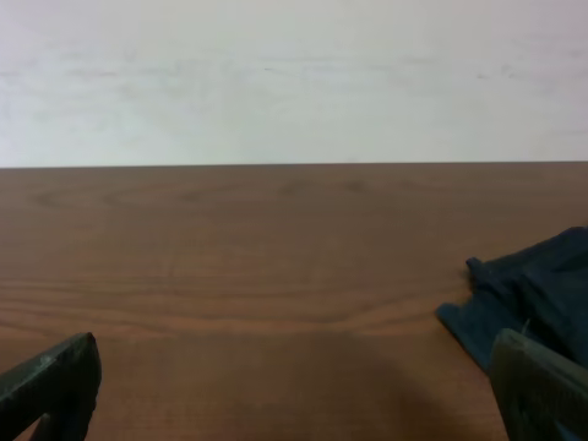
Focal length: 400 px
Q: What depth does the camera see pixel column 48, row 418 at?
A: 8.3cm
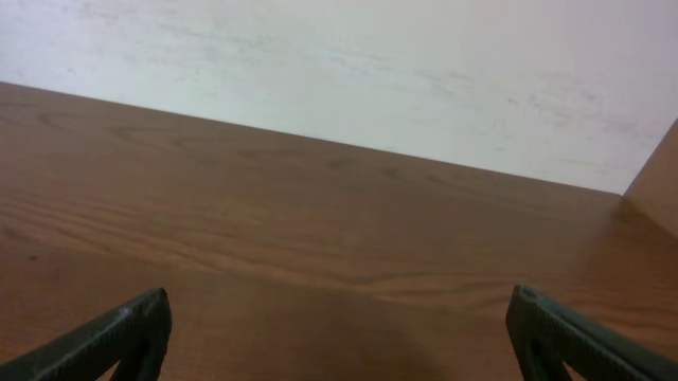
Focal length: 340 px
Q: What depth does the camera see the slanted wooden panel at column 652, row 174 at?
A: 60.3cm
